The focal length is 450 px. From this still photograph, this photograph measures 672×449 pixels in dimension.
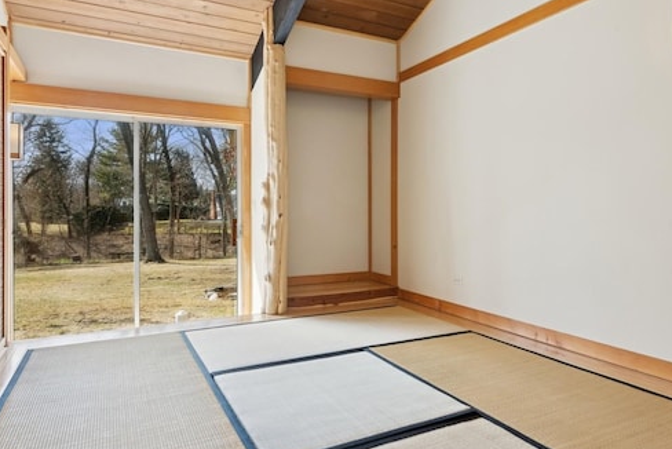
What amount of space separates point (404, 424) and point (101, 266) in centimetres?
346

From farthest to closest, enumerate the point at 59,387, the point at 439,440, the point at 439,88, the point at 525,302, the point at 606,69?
the point at 439,88, the point at 525,302, the point at 606,69, the point at 59,387, the point at 439,440

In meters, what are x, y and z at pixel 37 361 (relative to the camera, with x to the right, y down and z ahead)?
(-1.92, 0.88, 2.82)

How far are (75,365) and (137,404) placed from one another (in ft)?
2.69

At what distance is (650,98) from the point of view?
2.69m

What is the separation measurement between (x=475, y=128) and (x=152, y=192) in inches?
122

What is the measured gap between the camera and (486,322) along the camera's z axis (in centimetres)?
381

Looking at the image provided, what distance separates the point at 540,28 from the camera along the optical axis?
335cm

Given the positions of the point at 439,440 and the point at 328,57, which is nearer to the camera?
the point at 439,440

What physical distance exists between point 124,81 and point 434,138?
2.98 m

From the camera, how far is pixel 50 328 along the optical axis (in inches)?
167

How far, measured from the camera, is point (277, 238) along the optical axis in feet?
13.4

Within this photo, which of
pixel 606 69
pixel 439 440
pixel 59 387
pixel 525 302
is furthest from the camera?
pixel 525 302

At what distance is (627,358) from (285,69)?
3.57 metres

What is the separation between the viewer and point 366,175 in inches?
210

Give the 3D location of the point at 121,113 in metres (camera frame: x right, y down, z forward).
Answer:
(-1.99, -1.03, 4.10)

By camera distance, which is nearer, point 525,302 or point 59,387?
point 59,387

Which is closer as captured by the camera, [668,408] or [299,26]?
[668,408]

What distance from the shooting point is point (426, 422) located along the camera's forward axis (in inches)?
81.1

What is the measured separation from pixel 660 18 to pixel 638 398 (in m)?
2.14

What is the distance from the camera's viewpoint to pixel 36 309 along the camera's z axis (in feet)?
13.5

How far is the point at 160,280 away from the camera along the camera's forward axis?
448cm

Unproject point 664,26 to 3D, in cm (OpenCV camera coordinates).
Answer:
(189, -114, 263)
